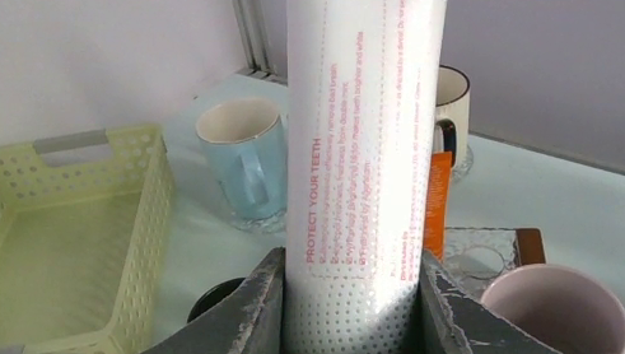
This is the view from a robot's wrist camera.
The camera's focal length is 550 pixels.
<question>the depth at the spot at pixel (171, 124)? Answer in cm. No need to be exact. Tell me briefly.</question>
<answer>It's roughly 79 centimetres from the lens.</answer>
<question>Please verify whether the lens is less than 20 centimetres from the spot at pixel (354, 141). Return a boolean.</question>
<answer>True</answer>
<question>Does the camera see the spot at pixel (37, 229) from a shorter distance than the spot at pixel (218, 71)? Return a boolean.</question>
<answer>True</answer>
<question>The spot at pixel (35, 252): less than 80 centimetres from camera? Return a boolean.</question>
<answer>True</answer>
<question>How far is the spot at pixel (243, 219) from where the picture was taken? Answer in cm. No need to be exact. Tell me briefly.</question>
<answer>The camera is 60 centimetres from the spot at pixel (243, 219).</answer>
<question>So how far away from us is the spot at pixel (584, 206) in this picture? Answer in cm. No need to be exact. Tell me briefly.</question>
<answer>The spot at pixel (584, 206) sits about 54 centimetres away.</answer>
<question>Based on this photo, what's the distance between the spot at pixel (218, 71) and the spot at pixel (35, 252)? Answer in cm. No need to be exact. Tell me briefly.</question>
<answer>Close to 40 centimetres.</answer>
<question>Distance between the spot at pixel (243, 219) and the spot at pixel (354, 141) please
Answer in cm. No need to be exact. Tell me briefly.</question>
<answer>Estimated: 49 centimetres.</answer>
